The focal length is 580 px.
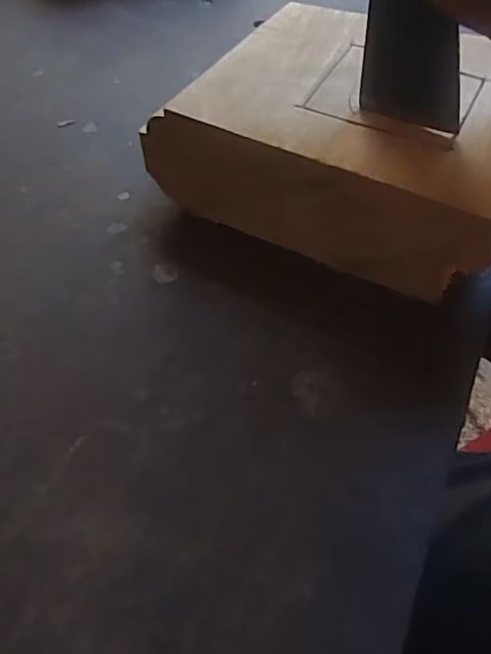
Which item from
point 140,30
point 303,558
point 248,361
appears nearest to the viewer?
point 303,558

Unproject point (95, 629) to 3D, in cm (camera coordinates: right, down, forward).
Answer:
(-2.7, 5.6, 12.0)

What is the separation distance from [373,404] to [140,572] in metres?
0.062

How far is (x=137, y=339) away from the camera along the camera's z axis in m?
0.158

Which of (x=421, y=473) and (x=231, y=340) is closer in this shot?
(x=421, y=473)

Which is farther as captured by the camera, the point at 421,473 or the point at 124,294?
the point at 124,294

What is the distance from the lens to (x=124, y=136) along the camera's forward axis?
0.212 m

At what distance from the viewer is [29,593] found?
124mm

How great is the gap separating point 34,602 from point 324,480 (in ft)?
0.201

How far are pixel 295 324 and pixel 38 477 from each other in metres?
0.071

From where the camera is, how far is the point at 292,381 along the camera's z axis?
147 mm

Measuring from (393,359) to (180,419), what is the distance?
55mm

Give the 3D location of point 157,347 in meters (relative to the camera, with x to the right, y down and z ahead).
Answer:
(-0.022, 0.004, 0.156)

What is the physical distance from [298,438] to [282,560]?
0.084 ft

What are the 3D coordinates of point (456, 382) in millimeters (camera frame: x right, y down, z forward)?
(52, 13, 142)

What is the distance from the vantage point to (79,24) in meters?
0.269

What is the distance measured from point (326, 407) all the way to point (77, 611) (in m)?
0.065

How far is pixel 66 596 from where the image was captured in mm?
123

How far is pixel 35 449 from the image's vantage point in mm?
142

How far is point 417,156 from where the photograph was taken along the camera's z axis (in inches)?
5.47

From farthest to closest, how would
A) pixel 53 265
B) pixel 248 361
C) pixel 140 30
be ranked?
pixel 140 30 → pixel 53 265 → pixel 248 361

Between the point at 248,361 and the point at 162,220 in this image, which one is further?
the point at 162,220

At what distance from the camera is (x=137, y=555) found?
0.126 metres
